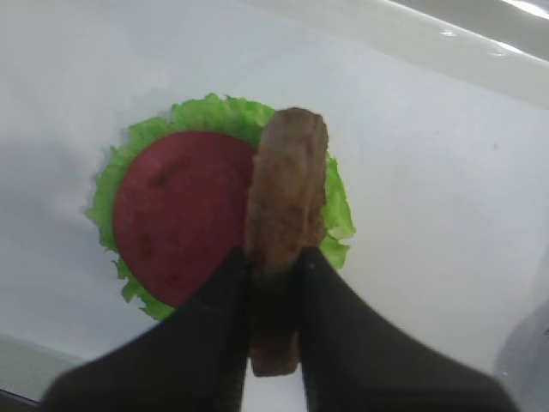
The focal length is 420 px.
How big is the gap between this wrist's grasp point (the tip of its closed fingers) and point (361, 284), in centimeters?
11.6

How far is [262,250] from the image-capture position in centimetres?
10.8

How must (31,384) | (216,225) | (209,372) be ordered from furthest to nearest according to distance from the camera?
(31,384), (216,225), (209,372)

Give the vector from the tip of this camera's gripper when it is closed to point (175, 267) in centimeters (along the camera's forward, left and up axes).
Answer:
(6.9, 4.5, 0.0)

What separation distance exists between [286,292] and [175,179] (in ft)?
0.299

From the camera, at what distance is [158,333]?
73mm

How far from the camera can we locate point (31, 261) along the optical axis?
8.63 inches

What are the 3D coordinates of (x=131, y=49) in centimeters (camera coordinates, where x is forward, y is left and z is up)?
(20.8, 7.2, 7.1)

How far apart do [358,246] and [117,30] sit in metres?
0.163

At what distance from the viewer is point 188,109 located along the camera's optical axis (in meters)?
0.187

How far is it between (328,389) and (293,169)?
0.182 feet

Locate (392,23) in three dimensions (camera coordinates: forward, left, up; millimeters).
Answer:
(209, -57, 84)

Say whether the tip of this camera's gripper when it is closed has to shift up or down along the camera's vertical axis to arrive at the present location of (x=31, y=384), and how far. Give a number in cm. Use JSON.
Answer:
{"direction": "down", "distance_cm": 6.1}

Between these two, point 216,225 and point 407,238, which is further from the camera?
point 407,238

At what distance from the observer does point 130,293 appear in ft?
0.660

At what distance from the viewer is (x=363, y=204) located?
8.63 inches

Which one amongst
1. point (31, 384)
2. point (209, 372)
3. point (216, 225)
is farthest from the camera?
point (31, 384)

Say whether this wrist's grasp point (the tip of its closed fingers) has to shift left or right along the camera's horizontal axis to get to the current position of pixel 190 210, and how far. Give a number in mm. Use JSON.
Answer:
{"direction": "left", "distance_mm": 38}

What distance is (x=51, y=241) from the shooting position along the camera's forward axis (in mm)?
218

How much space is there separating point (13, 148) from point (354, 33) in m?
0.181

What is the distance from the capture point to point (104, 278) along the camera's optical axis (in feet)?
0.725

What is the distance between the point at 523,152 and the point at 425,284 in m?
0.085

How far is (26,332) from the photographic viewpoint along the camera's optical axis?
8.78 inches

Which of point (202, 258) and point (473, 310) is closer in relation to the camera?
point (202, 258)

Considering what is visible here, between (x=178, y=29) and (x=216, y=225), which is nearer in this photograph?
(x=216, y=225)

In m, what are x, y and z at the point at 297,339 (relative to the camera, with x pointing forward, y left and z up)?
(0.116, -0.006, -0.040)

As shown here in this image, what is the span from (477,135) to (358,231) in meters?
0.078
